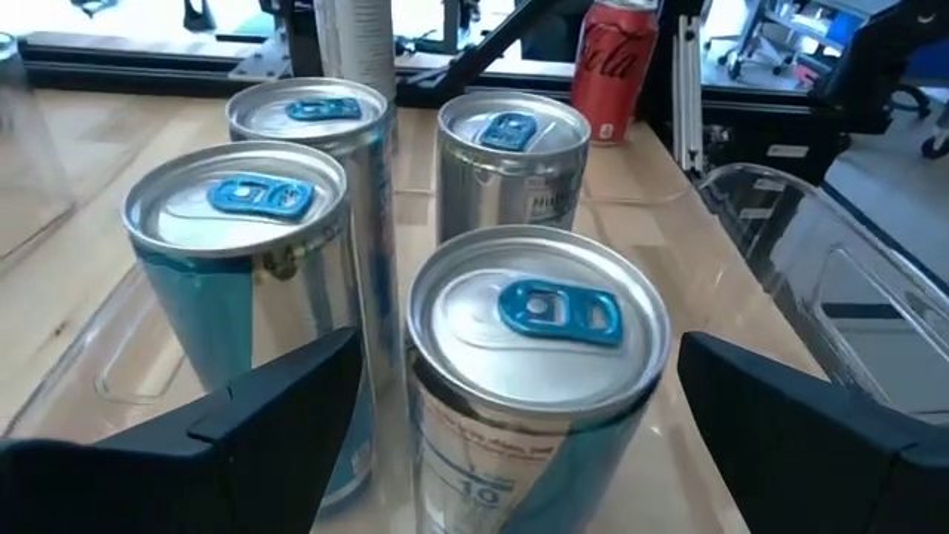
Question: is the gripper right of the Coca-Cola can
(yes/no)
Answer: No

Question: Along the viewing direction, how far away is the Coca-Cola can? In inches, please. Digits only.
Answer: 16

Question: In the wrist-mounted camera's frame, is an up or a down shift needed to point at the Coca-Cola can?
Answer: up

